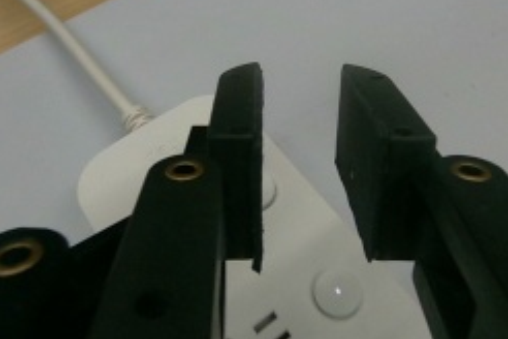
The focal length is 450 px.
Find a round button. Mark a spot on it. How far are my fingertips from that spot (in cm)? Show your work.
Where the fingertips would meet: at (288, 104), depth: about 10.8 cm
Round button: at (337, 292), depth: about 13.5 cm
Forward = object depth - fingertip depth = 13.5 - 10.8 = 2.7 cm
Right of the fingertips: about 1.6 cm
Down from the fingertips: about 5.5 cm
Straight-line distance = sqrt(forward^2 + right^2 + down^2) = sqrt(2.7^2 + 1.6^2 + 5.5^2) = 6.3 cm
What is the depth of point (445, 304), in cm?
7.0
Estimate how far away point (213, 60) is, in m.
0.224
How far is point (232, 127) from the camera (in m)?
0.082
